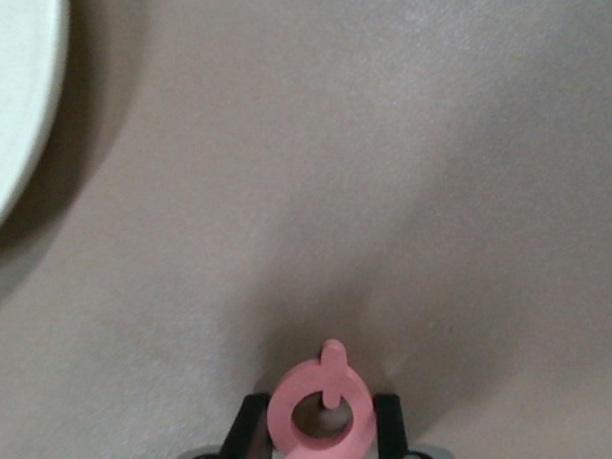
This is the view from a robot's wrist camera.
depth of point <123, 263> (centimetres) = 16.3
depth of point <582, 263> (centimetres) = 14.4
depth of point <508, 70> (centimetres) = 14.2
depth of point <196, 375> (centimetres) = 16.3
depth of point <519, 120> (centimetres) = 14.3
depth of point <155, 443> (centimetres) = 16.7
